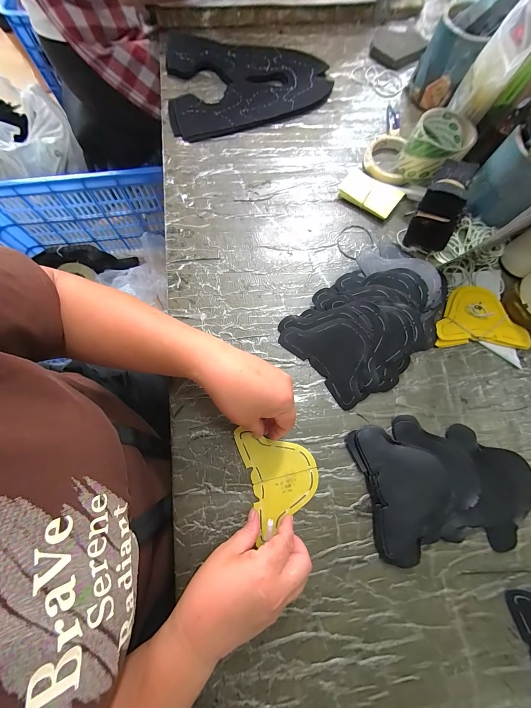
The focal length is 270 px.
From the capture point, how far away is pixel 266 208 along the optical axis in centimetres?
43.2

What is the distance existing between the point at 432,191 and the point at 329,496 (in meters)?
0.418

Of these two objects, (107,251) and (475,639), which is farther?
(107,251)

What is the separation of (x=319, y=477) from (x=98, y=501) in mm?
234

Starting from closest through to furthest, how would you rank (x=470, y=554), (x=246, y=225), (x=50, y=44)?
(x=470, y=554)
(x=246, y=225)
(x=50, y=44)

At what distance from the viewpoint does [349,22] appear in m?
0.553

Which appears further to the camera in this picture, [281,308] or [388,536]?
[281,308]

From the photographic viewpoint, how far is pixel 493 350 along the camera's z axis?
378mm

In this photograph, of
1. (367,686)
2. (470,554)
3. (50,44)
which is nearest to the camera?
(367,686)

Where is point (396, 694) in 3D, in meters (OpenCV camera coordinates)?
(0.135, 0.350, 0.274)

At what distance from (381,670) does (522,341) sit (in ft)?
1.428

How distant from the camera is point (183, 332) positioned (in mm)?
275

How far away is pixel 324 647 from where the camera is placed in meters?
0.281

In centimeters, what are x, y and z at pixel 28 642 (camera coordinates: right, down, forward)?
(-13.4, 16.3, 15.0)

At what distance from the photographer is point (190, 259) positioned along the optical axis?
1.310ft

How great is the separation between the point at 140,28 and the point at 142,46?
52 mm

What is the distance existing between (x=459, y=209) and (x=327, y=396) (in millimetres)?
305

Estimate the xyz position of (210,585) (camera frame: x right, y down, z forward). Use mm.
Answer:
(-48, 205, 236)

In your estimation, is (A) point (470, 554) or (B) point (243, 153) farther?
(B) point (243, 153)

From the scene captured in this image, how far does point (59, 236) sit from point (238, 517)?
93.4 cm

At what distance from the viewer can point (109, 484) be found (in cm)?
22.1

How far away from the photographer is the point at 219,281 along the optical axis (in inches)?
15.55

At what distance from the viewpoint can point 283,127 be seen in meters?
0.476
